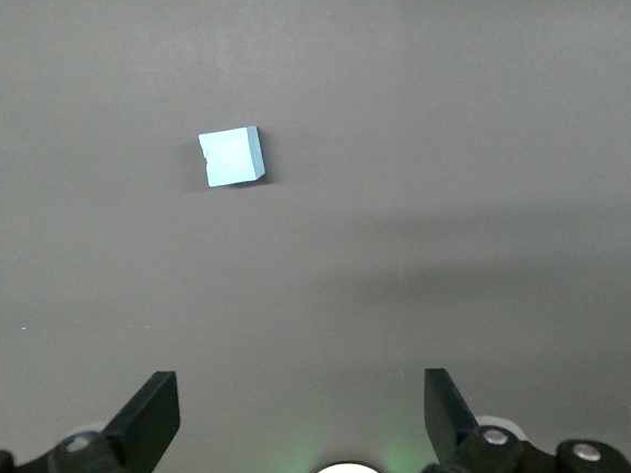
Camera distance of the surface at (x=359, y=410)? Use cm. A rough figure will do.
65
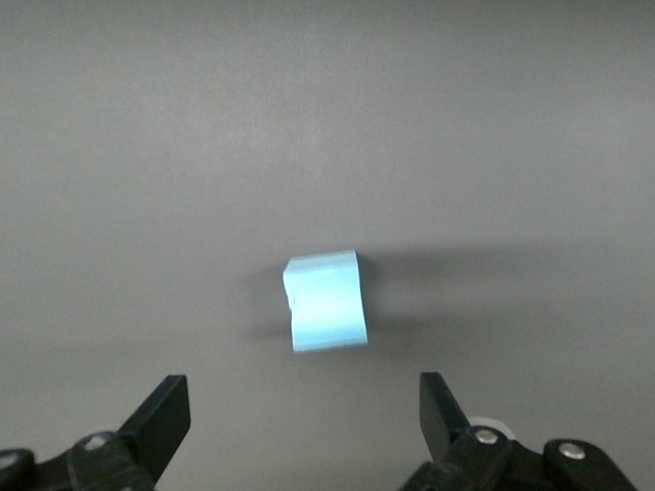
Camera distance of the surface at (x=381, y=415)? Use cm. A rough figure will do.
37
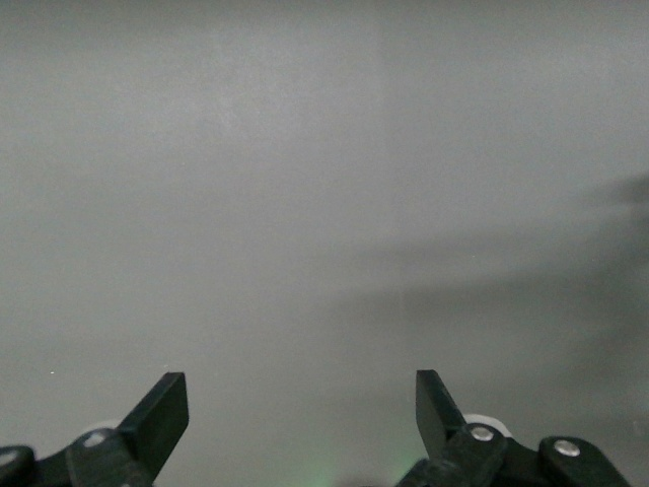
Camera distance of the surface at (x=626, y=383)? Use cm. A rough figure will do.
60
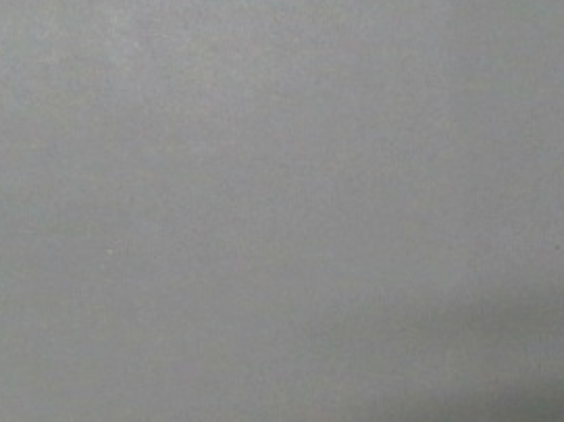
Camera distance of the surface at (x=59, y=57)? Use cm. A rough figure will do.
55
